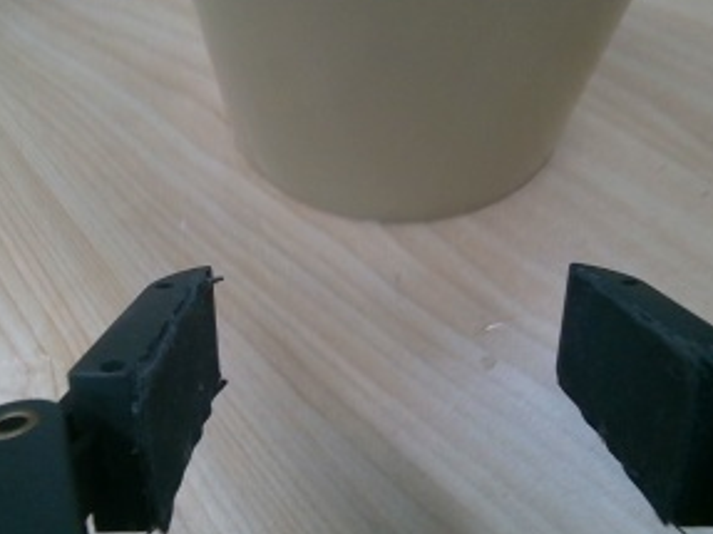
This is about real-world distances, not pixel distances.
Operator: Distance of the spot at pixel column 522, row 450 relative to the spot at pixel column 676, row 227? A rough figure will do. Answer in a sentence.
Robot: My estimate is 97 millimetres.
Operator: Along the viewing direction, how far away is the spot at pixel column 254, row 488? A rough figure will do. Tell me briefly.
Robot: About 141 millimetres.
Operator: Depth of the beige container at column 413, row 90 from the viewer? A rough figure will do. Tell me briefly.
Robot: Around 141 millimetres.
Operator: Is the gap between the camera and the spot at pixel column 336, row 100 smaller than 79 millimetres? (Y/N)
Robot: N
Operator: i need the depth for the spot at pixel column 83, row 23
A rough figure will do. Answer in a sentence.
Robot: The spot at pixel column 83, row 23 sits about 258 millimetres away.
Operator: Is the distance from the camera to the spot at pixel column 522, row 450 greater than the distance to the spot at pixel column 463, row 18? (Y/N)
Robot: Y
Operator: Taking 110 millimetres as the threshold, is the spot at pixel column 45, row 150 beyond it from the camera? (Y/N)
Robot: Y
